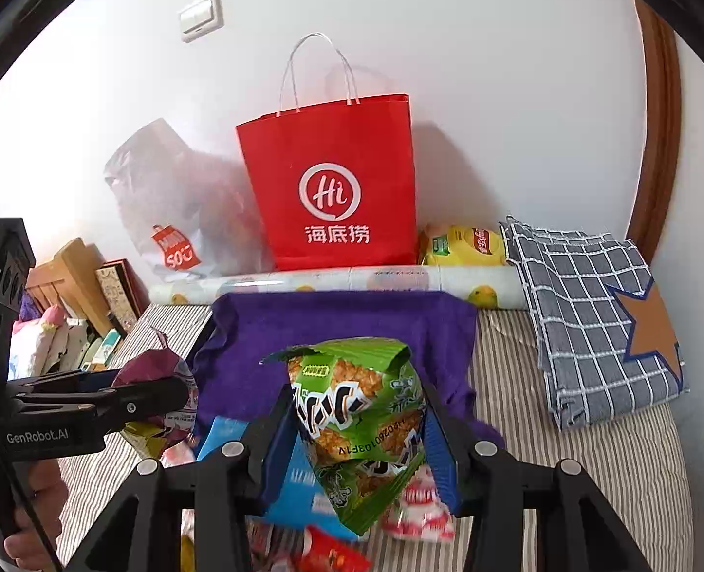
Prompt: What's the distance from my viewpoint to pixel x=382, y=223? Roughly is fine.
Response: around 40 centimetres

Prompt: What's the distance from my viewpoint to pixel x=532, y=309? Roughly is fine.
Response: around 34 centimetres

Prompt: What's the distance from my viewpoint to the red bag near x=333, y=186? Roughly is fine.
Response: around 38 centimetres

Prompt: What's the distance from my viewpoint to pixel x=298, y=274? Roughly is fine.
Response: around 43 centimetres

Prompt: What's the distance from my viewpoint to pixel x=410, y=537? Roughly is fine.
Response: around 18 centimetres

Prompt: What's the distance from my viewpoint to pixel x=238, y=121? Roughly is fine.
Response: around 45 centimetres

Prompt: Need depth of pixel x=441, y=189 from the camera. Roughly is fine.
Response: around 48 centimetres

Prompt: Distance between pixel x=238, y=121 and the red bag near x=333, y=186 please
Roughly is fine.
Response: around 25 centimetres

